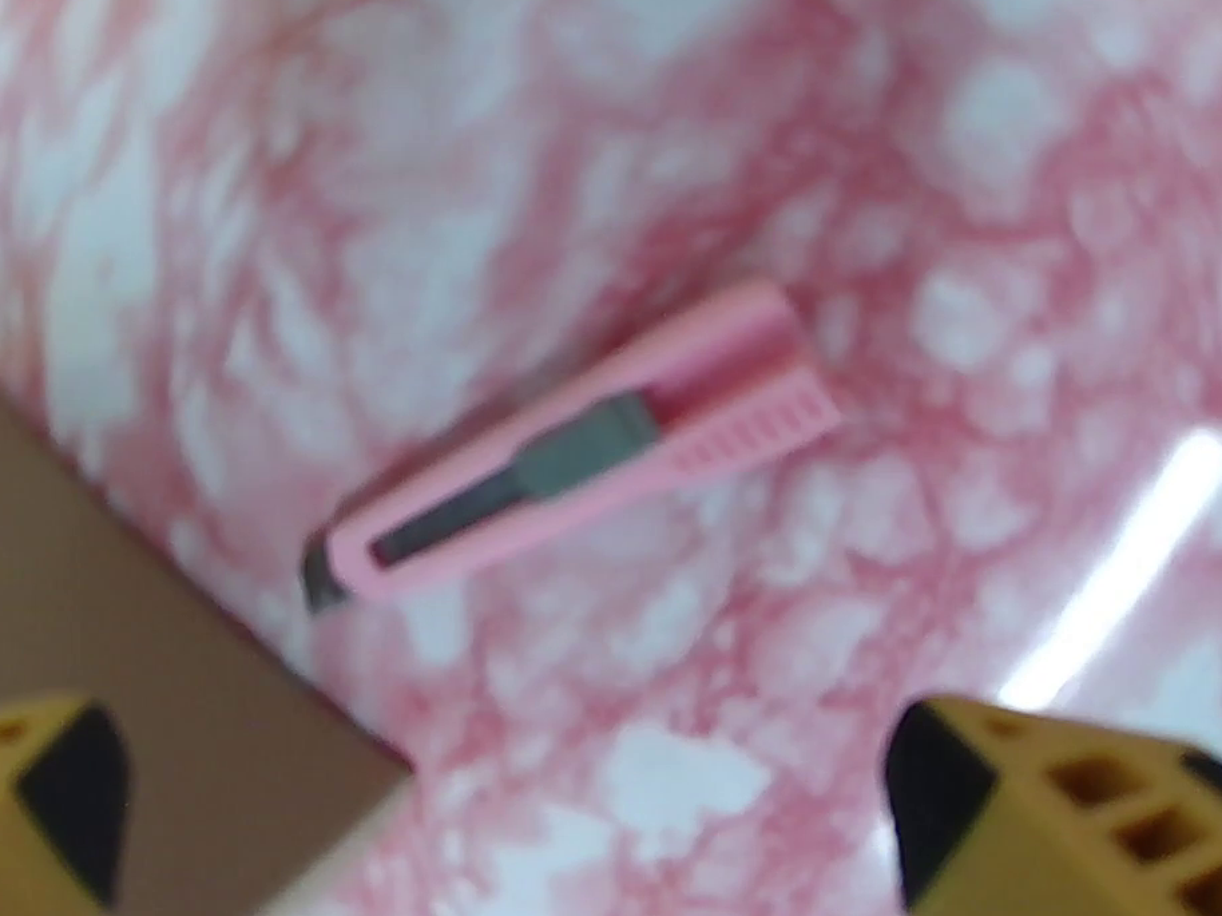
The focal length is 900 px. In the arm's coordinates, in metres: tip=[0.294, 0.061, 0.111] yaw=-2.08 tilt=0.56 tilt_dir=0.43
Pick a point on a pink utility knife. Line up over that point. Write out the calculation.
Pink utility knife: pixel (715, 392)
Where the gripper would land: (749, 485)
Offset right in the image ≈ -0.008 m
Offset up in the image ≈ 0.022 m
Image right, in the arm's axes = (cos(yaw), sin(yaw)) = (cos(-2.08), sin(-2.08)) = (-0.487, -0.873)
Image up, in the arm's axes = (-sin(yaw), cos(yaw)) = (0.873, -0.487)
Move = offset right × image right + offset up × image up = -0.008 × (-0.487, -0.873) + 0.022 × (0.873, -0.487) = (0.023, -0.004) m
Goal = tip + move = (0.294, 0.061) + (0.023, -0.004) = (0.317, 0.057) m
Distance to move = √(0.023² + (-0.004)²) = 0.023 m
Lined up before moving (within 0.02 m)? 0.023 ≥ 0.02, so no
